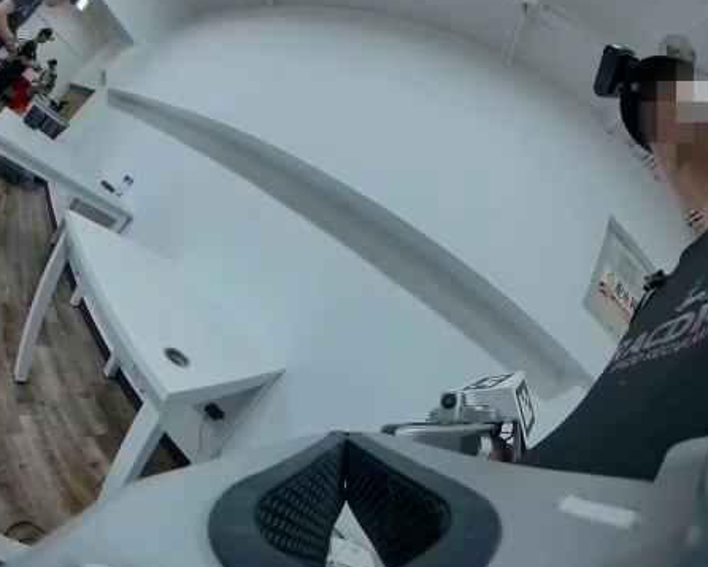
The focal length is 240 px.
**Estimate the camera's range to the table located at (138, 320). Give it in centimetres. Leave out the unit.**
40.8

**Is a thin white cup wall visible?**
no

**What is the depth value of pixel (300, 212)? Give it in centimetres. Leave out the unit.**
106.1

